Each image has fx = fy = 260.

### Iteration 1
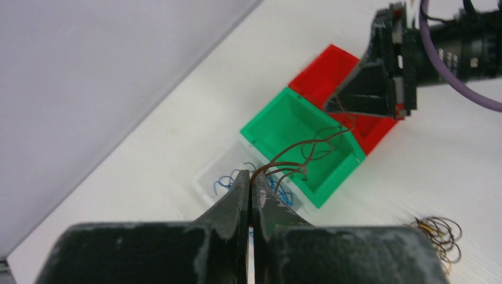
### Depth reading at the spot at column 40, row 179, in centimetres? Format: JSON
{"value_cm": 52.9}

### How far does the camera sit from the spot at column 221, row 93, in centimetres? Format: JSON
{"value_cm": 58.8}

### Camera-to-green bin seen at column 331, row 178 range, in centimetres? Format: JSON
{"value_cm": 41.3}

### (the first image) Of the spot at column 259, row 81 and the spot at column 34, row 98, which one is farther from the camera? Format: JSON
{"value": "spot at column 259, row 81"}

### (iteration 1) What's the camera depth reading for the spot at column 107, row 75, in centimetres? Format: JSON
{"value_cm": 51.4}


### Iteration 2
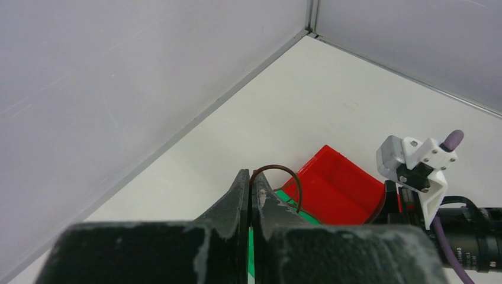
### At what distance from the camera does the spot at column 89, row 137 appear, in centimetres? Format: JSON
{"value_cm": 43.9}

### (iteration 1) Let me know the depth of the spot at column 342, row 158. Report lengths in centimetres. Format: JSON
{"value_cm": 45.2}

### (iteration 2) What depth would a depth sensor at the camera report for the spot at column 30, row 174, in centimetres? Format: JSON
{"value_cm": 39.4}

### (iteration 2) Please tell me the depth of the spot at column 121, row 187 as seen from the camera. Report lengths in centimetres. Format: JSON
{"value_cm": 52.2}

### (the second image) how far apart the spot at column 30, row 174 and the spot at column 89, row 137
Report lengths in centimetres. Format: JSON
{"value_cm": 9.7}

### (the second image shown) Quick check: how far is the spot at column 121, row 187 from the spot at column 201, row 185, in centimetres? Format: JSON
{"value_cm": 16.8}

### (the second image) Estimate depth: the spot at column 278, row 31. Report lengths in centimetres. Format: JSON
{"value_cm": 70.6}

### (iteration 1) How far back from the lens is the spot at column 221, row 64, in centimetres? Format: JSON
{"value_cm": 62.4}

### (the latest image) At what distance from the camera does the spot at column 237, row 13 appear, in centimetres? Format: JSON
{"value_cm": 55.0}

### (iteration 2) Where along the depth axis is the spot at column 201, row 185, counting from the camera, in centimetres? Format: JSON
{"value_cm": 51.3}

